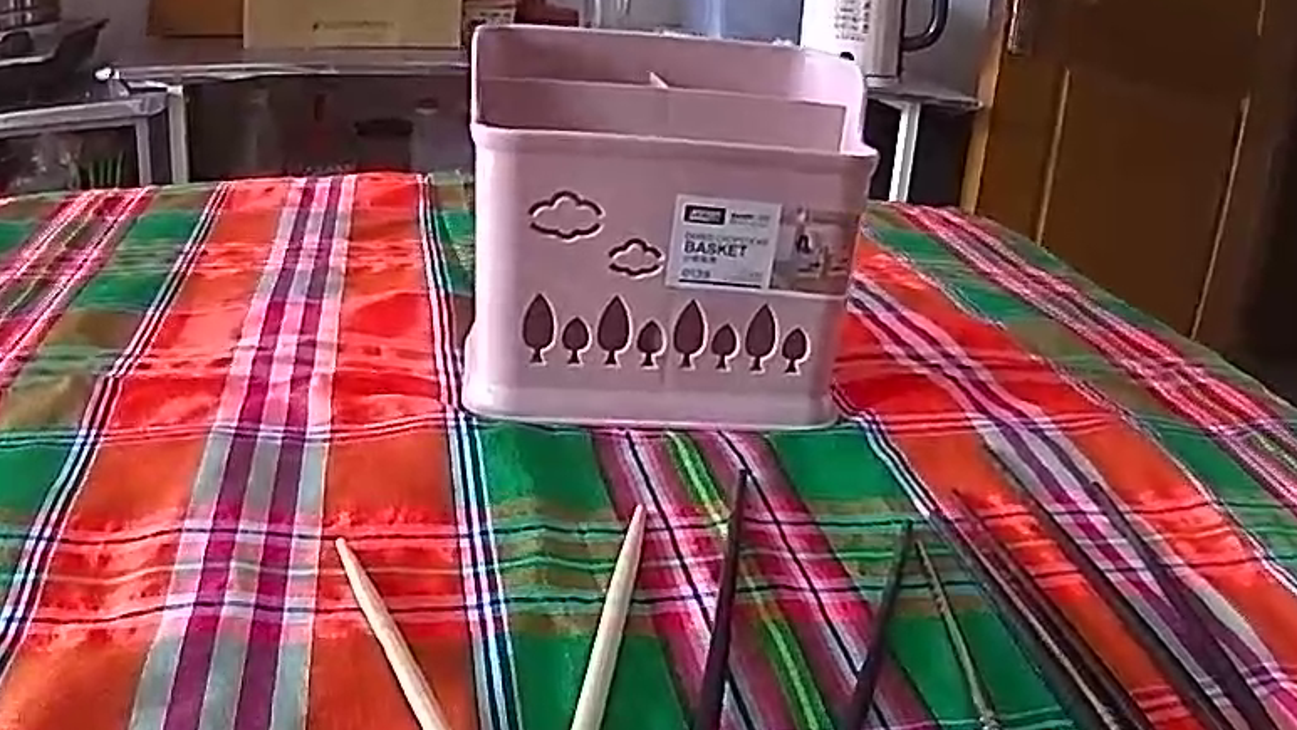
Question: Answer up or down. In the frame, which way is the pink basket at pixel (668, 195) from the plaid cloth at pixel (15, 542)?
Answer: Up

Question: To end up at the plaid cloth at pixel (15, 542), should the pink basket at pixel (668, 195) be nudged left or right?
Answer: Left

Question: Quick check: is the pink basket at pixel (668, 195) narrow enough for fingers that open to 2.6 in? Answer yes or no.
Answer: No

